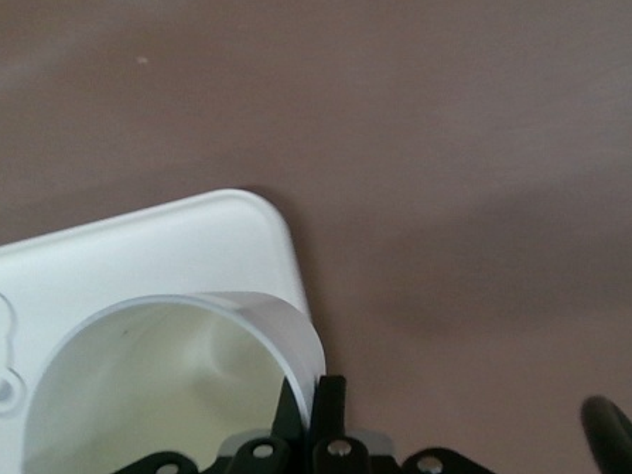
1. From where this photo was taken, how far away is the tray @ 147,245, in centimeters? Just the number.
33.8
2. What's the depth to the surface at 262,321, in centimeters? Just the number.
15.7
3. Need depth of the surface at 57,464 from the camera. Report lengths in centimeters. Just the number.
16.0
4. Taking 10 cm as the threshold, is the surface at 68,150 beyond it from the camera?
Yes
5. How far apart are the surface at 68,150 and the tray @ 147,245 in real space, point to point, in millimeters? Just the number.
78
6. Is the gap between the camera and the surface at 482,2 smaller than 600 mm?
Yes
